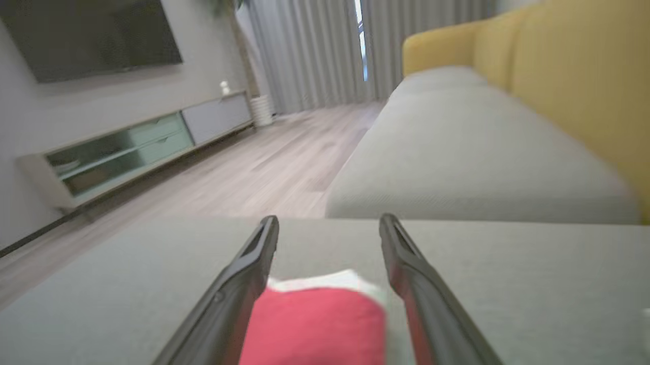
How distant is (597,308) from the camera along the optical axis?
18.9 cm

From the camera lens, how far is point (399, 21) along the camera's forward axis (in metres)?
2.89

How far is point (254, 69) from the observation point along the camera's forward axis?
333.9 cm

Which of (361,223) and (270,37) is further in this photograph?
(270,37)

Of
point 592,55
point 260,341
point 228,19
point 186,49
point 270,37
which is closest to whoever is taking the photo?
point 260,341

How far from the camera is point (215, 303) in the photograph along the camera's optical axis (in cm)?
6.7

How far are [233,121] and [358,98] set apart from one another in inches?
68.95

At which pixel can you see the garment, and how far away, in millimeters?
[315, 324], 176 millimeters

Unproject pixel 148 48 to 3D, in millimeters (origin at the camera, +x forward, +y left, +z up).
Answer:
(2050, 1504, 1309)

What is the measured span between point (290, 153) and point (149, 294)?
1.78 meters

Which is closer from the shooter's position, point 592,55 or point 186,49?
point 592,55

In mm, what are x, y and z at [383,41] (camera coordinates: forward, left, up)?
(3047, -707, 1992)

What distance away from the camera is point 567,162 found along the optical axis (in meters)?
0.45

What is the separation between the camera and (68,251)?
1.28 metres

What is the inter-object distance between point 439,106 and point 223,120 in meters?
2.25

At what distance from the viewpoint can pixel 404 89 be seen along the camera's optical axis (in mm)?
1537

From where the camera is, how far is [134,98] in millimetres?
2040

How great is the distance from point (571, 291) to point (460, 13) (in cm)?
350.3
